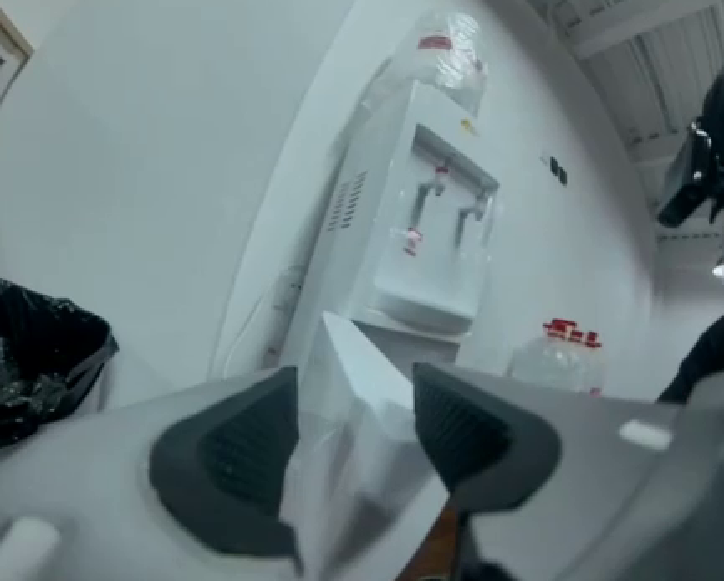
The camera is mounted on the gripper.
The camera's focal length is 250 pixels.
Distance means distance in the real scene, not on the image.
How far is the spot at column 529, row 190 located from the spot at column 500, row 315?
approx. 0.58 m

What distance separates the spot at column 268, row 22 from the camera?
approx. 0.27 m

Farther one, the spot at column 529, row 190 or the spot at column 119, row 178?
the spot at column 529, row 190

